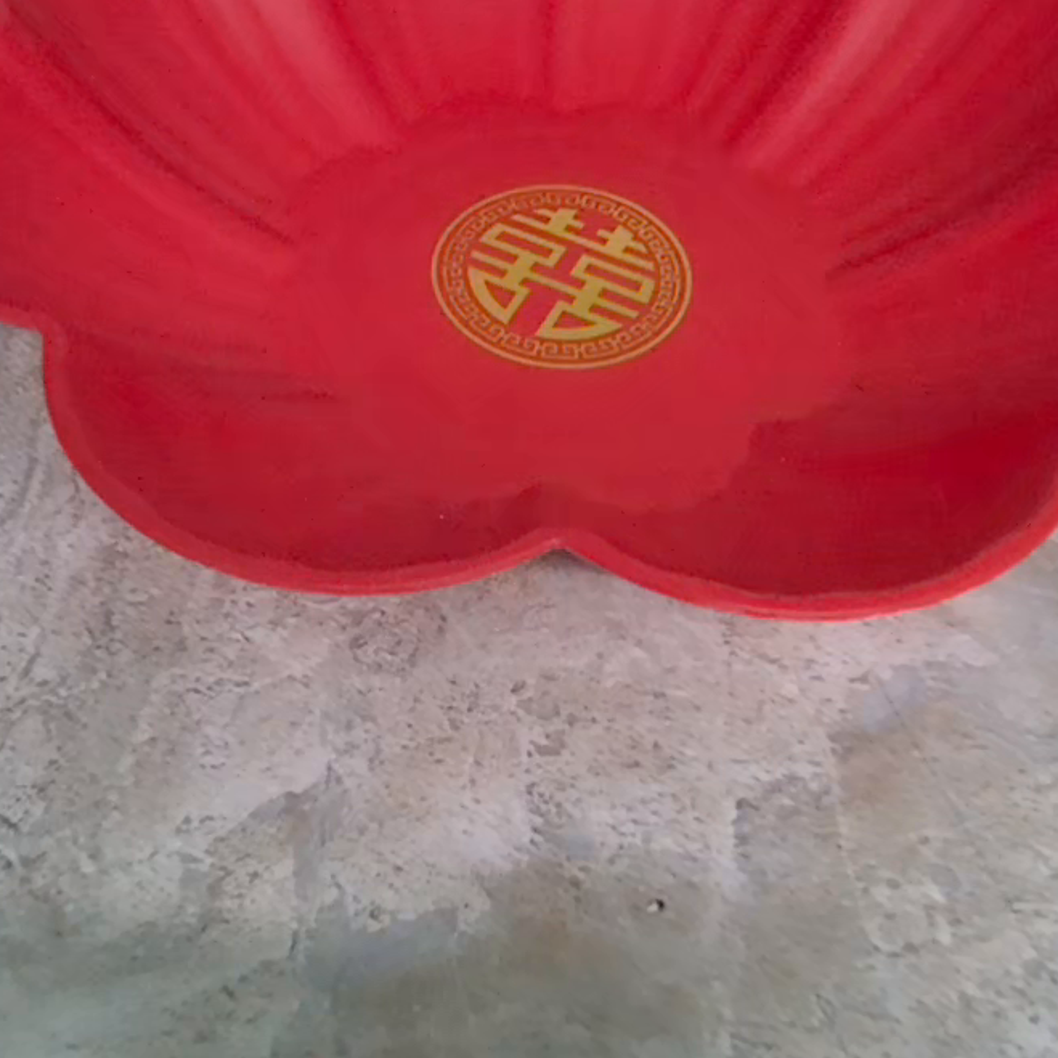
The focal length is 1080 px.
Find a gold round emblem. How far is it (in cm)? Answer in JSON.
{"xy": [554, 265], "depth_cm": 25.8}
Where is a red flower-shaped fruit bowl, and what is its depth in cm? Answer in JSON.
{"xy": [607, 170], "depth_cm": 27.9}
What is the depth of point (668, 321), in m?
0.248
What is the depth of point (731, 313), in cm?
25.0
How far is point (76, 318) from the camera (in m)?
0.195
